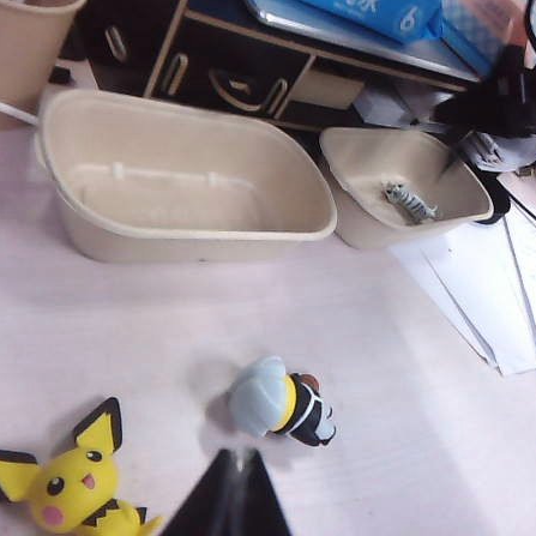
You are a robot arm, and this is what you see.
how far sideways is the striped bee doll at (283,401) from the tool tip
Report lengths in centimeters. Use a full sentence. The lateral offset of the striped bee doll at (283,401) from the gripper fingertips is 0.2 centimeters to the right.
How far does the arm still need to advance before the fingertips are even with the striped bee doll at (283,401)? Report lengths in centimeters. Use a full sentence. The striped bee doll at (283,401) lies ahead of the gripper tips, along the gripper axis, by 13.6 centimeters.
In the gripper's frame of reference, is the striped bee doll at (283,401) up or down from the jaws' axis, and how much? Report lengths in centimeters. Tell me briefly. Go 11.8 centimeters down.
